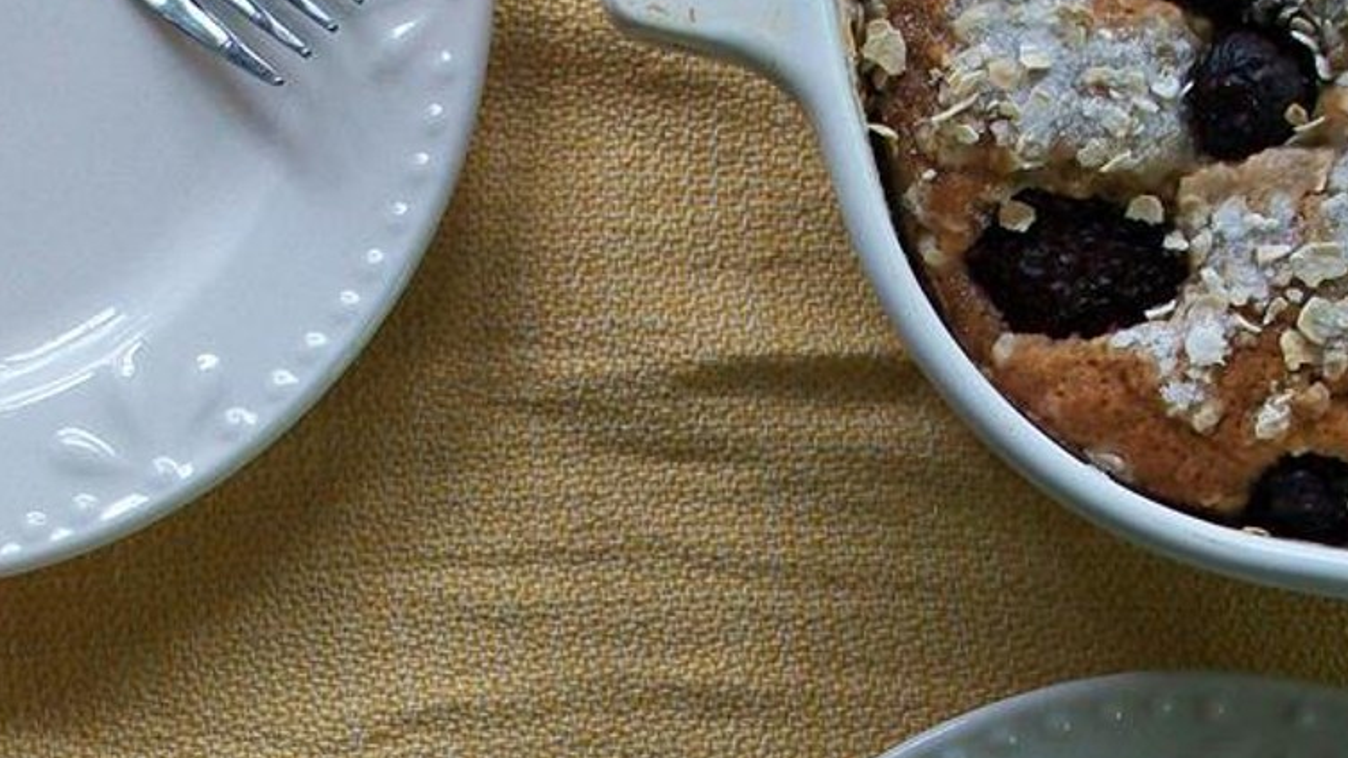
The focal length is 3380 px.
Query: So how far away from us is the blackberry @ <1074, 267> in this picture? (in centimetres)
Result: 48.1cm
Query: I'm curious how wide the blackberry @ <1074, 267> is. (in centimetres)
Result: 1.9cm
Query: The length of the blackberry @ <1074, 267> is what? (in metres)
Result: 0.031m
